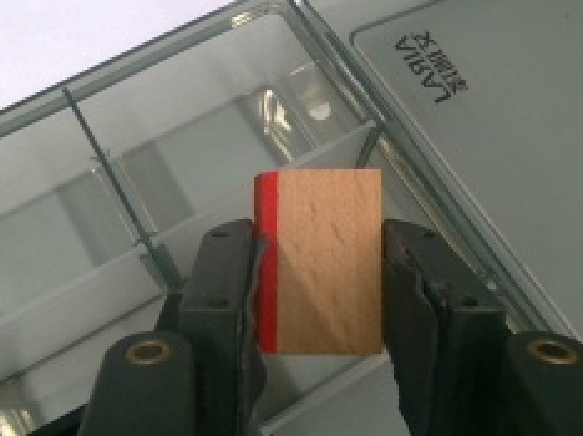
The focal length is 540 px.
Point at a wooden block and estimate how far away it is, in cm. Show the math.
Position in the image: (317, 267)
Opposite edges: (318, 170), (318, 355)
Apparent span = 355 - 170 = 185 px
Actual span ≈ 3.2 cm
Distance from the camera = focal length * actual span / apparent span = 540 * 3.2 / 185 = 9.3 cm
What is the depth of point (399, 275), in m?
0.09
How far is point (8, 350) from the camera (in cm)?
13.2
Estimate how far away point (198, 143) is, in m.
0.18
